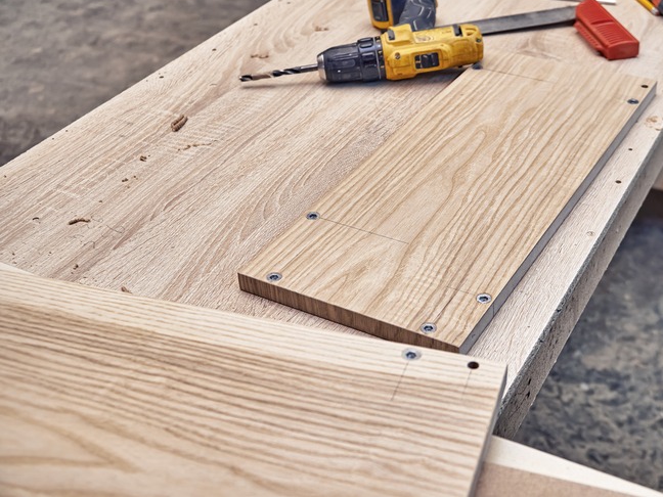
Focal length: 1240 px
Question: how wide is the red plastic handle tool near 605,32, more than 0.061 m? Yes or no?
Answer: no

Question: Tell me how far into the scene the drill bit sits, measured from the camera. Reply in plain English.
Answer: I'd estimate 1.48 m.

